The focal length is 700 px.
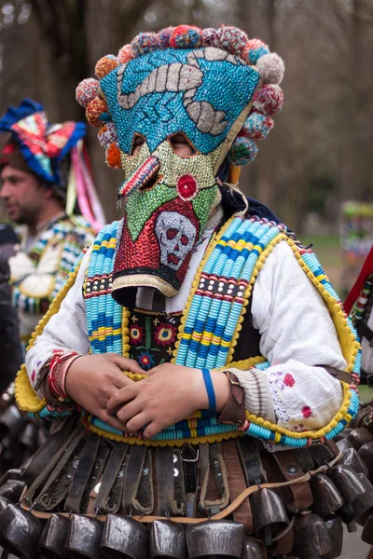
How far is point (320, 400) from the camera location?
1.98 metres

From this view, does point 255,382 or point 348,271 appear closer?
point 255,382

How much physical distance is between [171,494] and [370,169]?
2484 centimetres

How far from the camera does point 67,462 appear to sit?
2211 mm

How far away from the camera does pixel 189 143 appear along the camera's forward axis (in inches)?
82.6

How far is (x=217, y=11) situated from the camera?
15055 mm

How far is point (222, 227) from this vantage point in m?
2.23

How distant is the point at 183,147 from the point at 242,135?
233 mm

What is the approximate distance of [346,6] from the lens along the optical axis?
51.5ft

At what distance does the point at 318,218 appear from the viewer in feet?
158

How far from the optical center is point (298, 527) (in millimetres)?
2064

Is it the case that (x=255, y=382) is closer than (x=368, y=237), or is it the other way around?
(x=255, y=382)

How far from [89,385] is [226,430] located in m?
0.43

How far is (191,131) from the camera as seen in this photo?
2.08 meters

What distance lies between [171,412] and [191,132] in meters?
0.83

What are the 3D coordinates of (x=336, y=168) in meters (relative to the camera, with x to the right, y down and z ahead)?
(8.10, -6.03, 37.62)

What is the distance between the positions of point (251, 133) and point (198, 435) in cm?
95

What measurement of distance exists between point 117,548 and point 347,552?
175 cm

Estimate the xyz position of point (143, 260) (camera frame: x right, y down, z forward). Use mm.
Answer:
(-125, -55, 1999)

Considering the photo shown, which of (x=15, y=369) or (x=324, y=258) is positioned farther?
(x=324, y=258)

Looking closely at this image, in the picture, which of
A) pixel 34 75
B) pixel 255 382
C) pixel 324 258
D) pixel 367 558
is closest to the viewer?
pixel 255 382

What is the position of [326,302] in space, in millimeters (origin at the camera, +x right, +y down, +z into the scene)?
(430, 70, 2131)

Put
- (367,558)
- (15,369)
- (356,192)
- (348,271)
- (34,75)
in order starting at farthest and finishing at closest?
(356,192), (348,271), (34,75), (15,369), (367,558)
